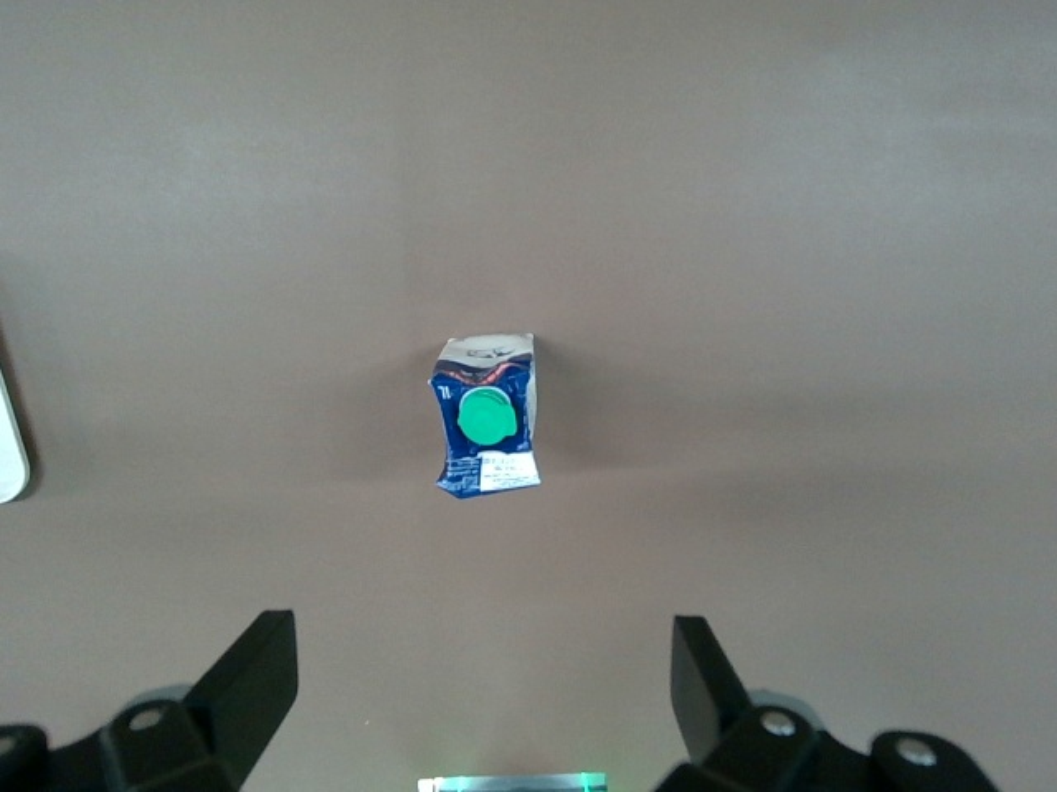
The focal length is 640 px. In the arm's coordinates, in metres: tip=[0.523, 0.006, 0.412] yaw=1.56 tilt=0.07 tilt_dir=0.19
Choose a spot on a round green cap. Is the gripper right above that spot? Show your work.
Round green cap: at (486, 411)
Spot straight below the gripper: (505, 431)
Offset right in the image ≈ -0.011 m
Offset up in the image ≈ 0.012 m
Image right, in the arm's axes = (cos(yaw), sin(yaw)) = (cos(1.56), sin(1.56)) = (0.011, 1.000)
Image up, in the arm's axes = (-sin(yaw), cos(yaw)) = (-1.000, 0.011)
Move = offset right * image right + offset up * image up = -0.011 * (0.011, 1.000) + 0.012 * (-1.000, 0.011) = (-0.012, -0.011) m
Goal = tip + move = (0.523, 0.006) + (-0.012, -0.011) = (0.511, -0.005) m
Distance to move = sqrt((-0.012)^2 + (-0.011)^2) = 0.016 m
Lined up (within 0.02 m)? 0.016 < 0.02, so yes
